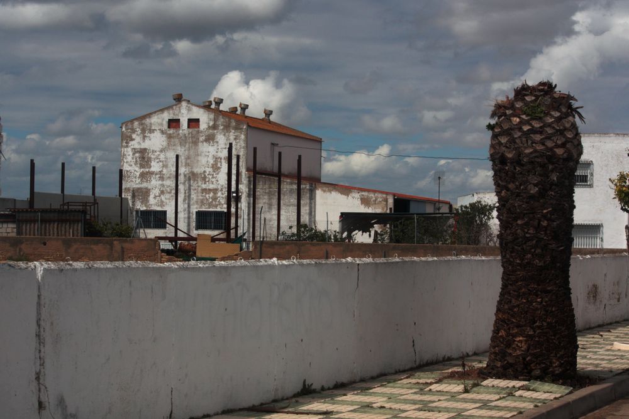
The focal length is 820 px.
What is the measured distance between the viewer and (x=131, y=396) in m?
7.12

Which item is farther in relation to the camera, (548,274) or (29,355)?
(548,274)

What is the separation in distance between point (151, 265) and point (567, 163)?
5460mm

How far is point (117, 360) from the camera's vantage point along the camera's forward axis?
22.9 ft

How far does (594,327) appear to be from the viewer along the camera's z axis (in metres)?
19.0

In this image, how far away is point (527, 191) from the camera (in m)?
10.2

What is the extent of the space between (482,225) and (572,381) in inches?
974

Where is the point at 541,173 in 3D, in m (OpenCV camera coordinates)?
(2.79, -0.45, 10.12)

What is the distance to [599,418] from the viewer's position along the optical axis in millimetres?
9320

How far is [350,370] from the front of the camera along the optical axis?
34.2 ft

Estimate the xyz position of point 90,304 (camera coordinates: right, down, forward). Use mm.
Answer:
(-1810, 769, 6672)

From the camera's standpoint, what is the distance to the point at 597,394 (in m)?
10.0

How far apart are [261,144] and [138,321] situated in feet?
166

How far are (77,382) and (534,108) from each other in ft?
21.5

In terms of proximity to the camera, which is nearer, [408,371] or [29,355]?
[29,355]

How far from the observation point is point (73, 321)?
648 cm

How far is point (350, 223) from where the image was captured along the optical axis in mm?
45656

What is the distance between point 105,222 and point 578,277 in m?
36.0

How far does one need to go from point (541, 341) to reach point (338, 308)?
253 cm

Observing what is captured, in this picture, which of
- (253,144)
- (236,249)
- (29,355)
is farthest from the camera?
(253,144)

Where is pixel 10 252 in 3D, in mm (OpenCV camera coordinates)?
(-9011, 1267, 24422)

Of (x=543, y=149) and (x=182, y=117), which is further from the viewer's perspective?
(x=182, y=117)

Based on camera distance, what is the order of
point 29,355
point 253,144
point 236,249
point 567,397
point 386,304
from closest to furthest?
point 29,355, point 567,397, point 386,304, point 236,249, point 253,144
